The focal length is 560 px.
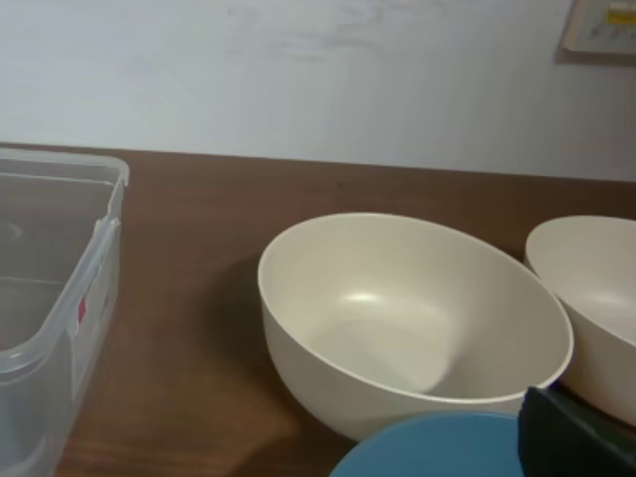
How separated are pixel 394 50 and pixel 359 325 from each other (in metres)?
0.33

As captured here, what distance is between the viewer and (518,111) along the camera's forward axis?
0.65 metres

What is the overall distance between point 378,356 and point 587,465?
0.29 metres

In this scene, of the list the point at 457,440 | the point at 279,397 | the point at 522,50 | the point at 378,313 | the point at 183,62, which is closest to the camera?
the point at 457,440

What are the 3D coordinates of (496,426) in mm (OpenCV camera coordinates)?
(74, 79, 252)

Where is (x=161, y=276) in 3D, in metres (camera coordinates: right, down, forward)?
(-0.116, 0.028, 0.401)

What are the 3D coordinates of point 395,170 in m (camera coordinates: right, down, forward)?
(0.084, -0.077, 0.646)

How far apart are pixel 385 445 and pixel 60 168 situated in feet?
0.80

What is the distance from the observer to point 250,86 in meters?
0.59

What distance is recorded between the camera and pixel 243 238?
0.47 meters

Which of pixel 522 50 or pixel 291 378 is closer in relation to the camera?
pixel 291 378

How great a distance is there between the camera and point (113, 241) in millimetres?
296

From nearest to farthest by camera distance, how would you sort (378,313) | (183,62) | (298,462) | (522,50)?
1. (298,462)
2. (378,313)
3. (183,62)
4. (522,50)

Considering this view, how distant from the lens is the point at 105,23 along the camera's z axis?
537 mm

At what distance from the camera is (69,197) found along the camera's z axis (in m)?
0.34

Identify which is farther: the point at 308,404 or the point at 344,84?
the point at 344,84

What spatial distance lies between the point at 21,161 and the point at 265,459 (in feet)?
0.75

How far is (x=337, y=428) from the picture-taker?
28.6 centimetres

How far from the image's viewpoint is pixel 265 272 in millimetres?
328

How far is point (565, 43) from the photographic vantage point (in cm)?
60.9

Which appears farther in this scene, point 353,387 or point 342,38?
point 342,38

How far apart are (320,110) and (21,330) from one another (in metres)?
0.40

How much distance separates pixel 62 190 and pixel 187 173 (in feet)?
0.76
